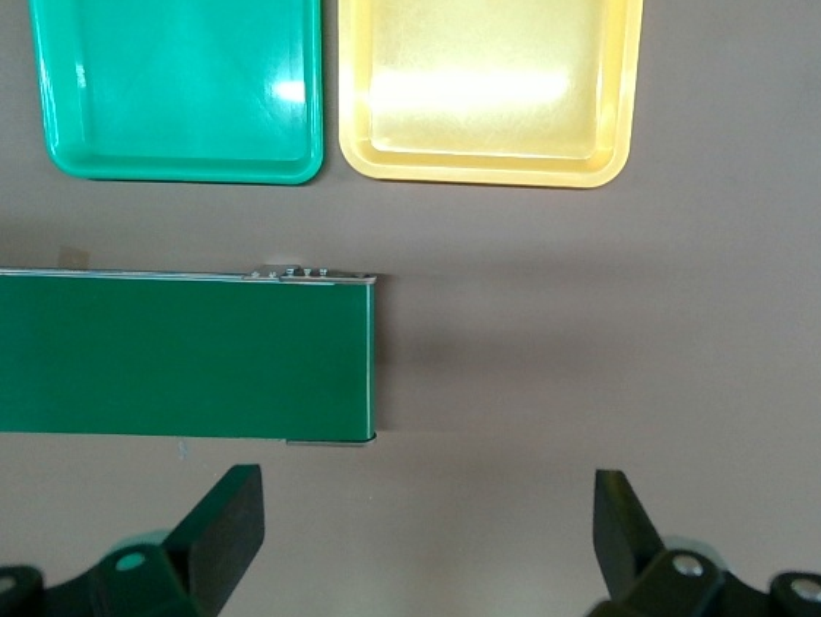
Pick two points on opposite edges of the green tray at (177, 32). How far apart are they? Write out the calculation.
Physical span ≈ 25.0 cm
Edge pixels: (35, 54), (319, 54)
Span in the image = 319 - 35 = 284 px
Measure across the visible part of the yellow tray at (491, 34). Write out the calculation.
Physical span ≈ 26.6 cm
Edge pixels: (341, 55), (636, 55)
Span in the image = 636 - 341 = 295 px
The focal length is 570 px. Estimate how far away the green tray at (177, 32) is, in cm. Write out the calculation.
Depth = focal length · physical span / span in the image = 570 · 25.0 / 284 = 50.2 cm
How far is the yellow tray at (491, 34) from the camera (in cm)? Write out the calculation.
Depth = focal length · physical span / span in the image = 570 · 26.6 / 295 = 51.4 cm
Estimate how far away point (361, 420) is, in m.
0.523
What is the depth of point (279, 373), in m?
0.511
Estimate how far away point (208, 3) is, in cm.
51.2
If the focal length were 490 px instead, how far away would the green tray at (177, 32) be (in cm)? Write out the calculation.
Depth = focal length · physical span / span in the image = 490 · 25.0 / 284 = 43.1 cm
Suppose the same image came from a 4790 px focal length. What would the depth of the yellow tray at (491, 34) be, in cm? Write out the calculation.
Depth = focal length · physical span / span in the image = 4790 · 26.6 / 295 = 431.9 cm
